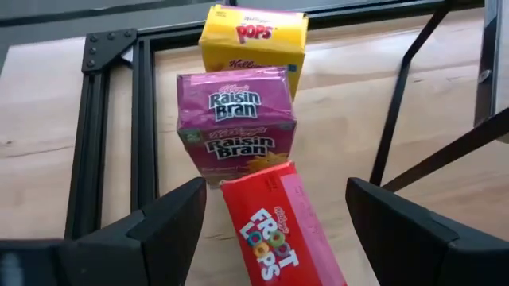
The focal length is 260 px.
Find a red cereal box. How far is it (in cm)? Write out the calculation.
Position in the image: (287, 251)
Endpoints: (241, 247), (319, 222)
Size in the image = √((319 − 241)² + (247 − 222)²) = 82 px
True size ≈ 3.9 cm
Depth = focal length × true size ÷ size in the image = 260 × 3.9 ÷ 82 = 12.4 cm
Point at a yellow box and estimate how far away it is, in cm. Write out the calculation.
Position in the image: (251, 38)
Endpoints: (202, 32), (304, 56)
Size in the image = √((304 − 202)² + (56 − 32)²) = 105 px
True size ≈ 7.3 cm
Depth = focal length × true size ÷ size in the image = 260 × 7.3 ÷ 105 = 18.1 cm
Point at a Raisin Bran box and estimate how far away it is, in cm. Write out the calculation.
Position in the image: (235, 125)
Endpoints: (177, 132), (296, 121)
Size in the image = √((296 − 177)² + (132 − 121)²) = 120 px
True size ≈ 7.1 cm
Depth = focal length × true size ÷ size in the image = 260 × 7.1 ÷ 120 = 15.4 cm
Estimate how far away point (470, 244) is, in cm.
5.7
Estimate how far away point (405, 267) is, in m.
0.072
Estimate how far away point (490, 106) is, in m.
0.129
